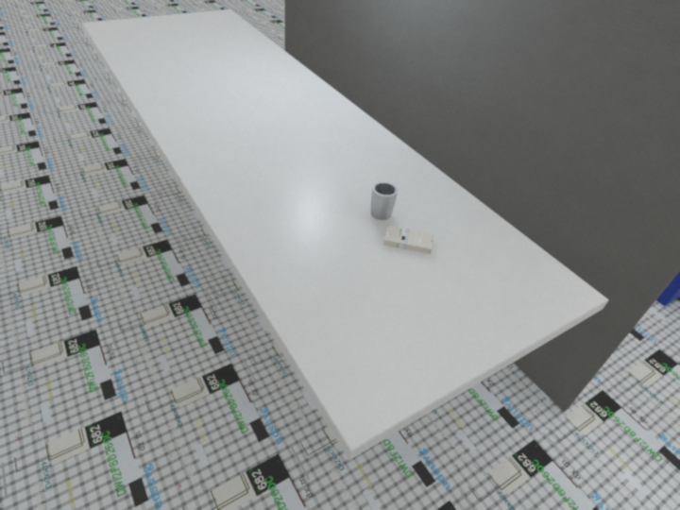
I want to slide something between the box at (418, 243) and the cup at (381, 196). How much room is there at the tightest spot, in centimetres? 3.3 centimetres.
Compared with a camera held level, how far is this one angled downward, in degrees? 43°.
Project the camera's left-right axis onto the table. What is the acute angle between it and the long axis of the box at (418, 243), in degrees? 12°.
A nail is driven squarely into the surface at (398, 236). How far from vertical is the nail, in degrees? 1°.
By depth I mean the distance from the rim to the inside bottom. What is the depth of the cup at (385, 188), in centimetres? 6.5 centimetres.
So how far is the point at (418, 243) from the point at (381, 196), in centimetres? 12.5 centimetres.
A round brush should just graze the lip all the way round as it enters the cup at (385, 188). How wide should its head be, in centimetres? 4.4 centimetres.
